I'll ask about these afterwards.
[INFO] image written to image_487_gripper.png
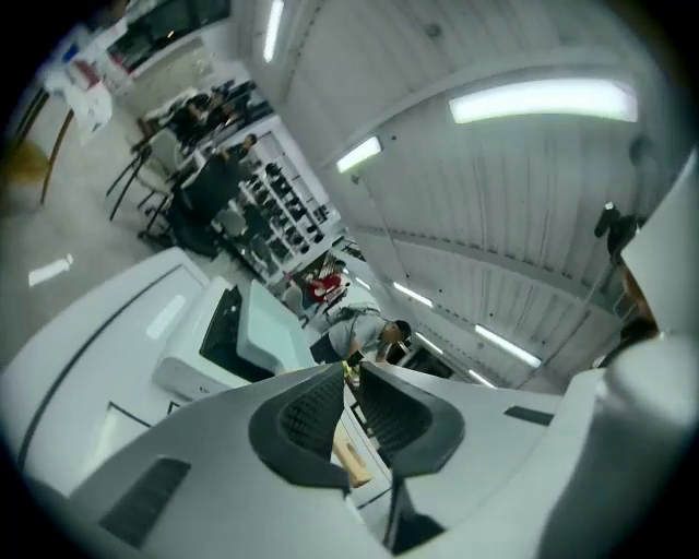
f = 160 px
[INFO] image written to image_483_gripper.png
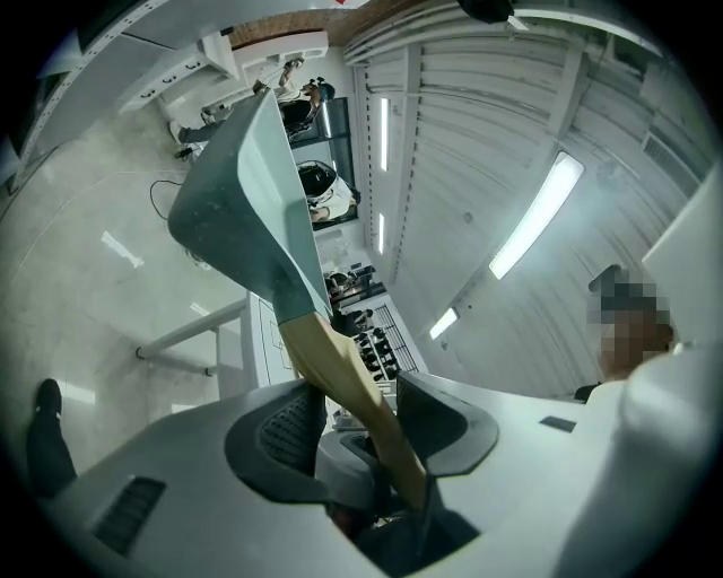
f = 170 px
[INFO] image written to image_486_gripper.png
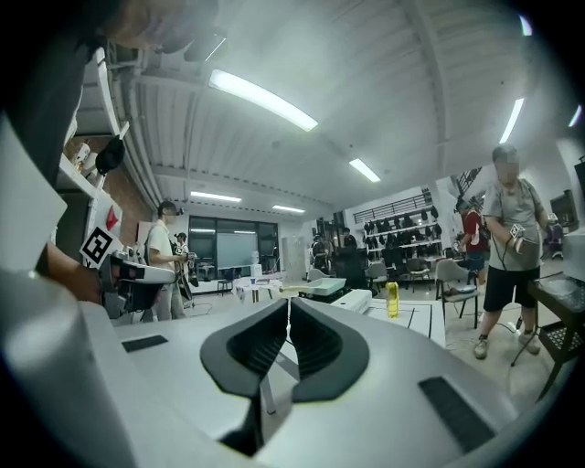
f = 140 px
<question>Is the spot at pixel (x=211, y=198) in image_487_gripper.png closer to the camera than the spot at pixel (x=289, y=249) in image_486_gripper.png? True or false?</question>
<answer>True</answer>
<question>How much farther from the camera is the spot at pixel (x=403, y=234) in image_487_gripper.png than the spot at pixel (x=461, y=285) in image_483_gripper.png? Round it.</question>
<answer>0.9 meters</answer>
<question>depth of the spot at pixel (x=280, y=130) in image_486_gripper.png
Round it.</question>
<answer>About 1.9 meters</answer>
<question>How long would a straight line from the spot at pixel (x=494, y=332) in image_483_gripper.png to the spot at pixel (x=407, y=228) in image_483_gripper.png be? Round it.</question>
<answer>About 2.7 meters</answer>
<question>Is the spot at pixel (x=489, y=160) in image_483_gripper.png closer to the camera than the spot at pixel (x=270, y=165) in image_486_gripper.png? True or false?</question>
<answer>True</answer>
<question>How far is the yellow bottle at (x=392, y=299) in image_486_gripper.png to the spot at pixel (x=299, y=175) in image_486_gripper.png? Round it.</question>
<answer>About 3.2 meters</answer>
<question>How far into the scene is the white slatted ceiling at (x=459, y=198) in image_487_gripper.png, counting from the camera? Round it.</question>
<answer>About 1.7 meters</answer>
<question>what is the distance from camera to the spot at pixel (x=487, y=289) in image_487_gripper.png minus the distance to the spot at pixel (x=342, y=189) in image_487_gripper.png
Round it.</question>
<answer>About -1.4 meters</answer>
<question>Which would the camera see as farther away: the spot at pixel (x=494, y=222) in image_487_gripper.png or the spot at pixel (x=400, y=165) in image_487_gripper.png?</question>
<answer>The spot at pixel (x=400, y=165) in image_487_gripper.png</answer>
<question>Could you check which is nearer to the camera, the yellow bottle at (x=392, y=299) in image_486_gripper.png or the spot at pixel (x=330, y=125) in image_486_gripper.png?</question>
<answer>The yellow bottle at (x=392, y=299) in image_486_gripper.png</answer>
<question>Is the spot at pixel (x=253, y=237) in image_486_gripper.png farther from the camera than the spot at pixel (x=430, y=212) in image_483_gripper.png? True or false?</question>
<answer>True</answer>
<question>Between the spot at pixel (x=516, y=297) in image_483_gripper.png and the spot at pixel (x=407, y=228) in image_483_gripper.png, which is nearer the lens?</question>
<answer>The spot at pixel (x=516, y=297) in image_483_gripper.png</answer>
